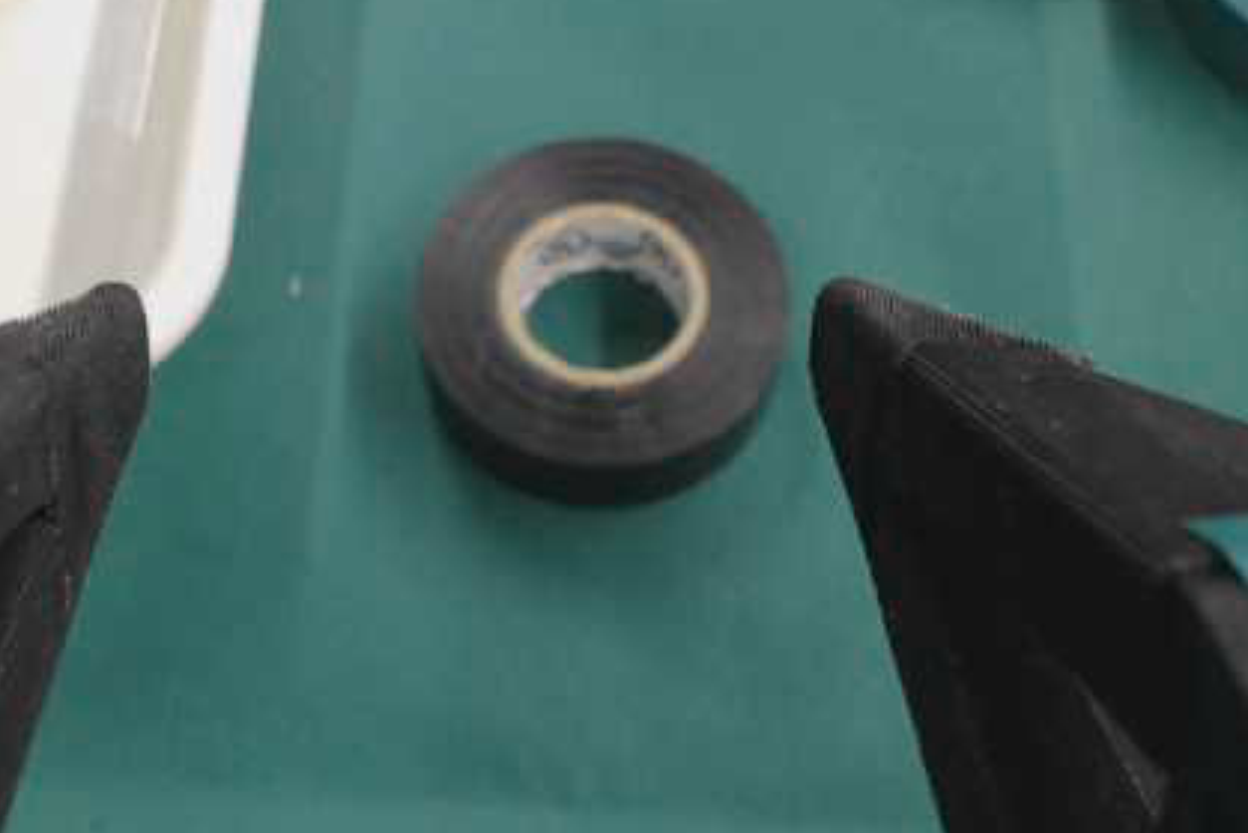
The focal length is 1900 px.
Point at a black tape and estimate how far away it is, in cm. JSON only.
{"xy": [580, 437], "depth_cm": 32.3}
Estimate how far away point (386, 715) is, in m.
0.318
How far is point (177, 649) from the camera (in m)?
0.324
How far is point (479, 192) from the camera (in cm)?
34.8
